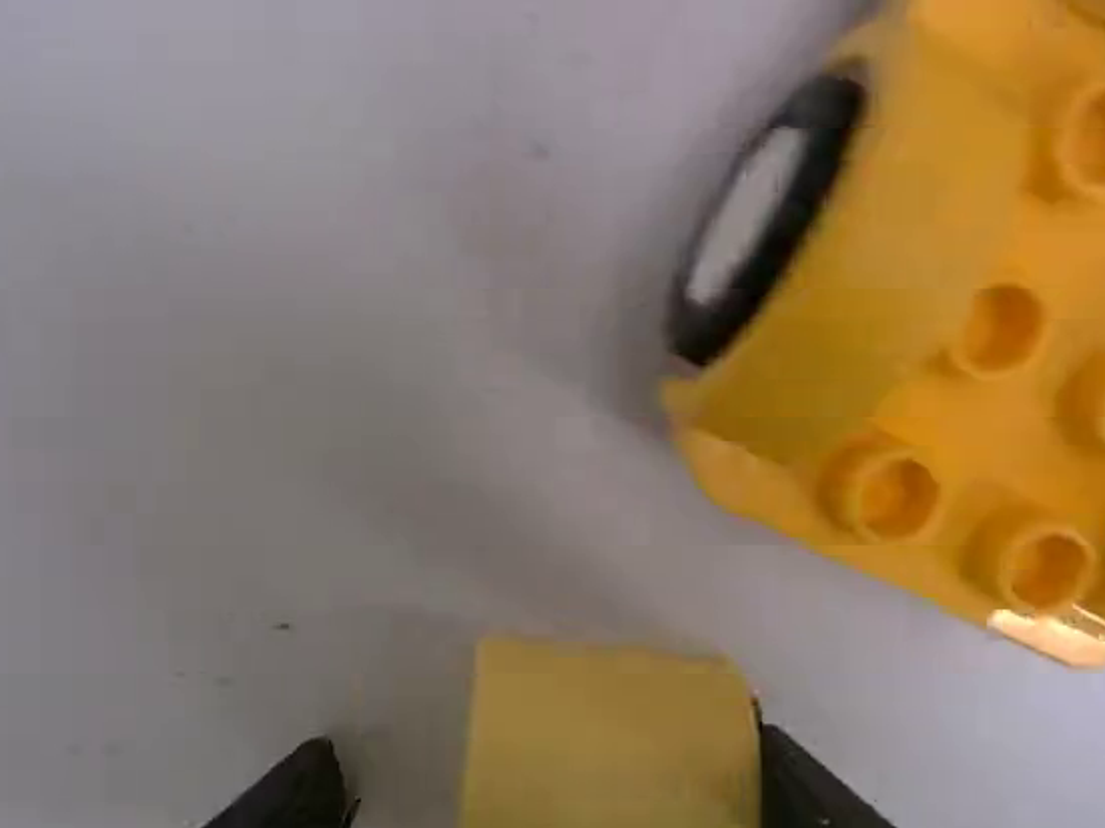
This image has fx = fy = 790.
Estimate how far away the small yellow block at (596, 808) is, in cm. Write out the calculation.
True span: about 3.1 cm
Edges: (459, 797), (761, 823)
Apparent span = sqrt((761 - 459)^2 + (823 - 797)^2) = 303 px
Depth = focal length * true span / apparent span = 790 * 3.1 / 303 = 8.1 cm
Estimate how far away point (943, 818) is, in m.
0.104
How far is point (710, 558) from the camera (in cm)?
9.2
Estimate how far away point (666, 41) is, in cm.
7.7
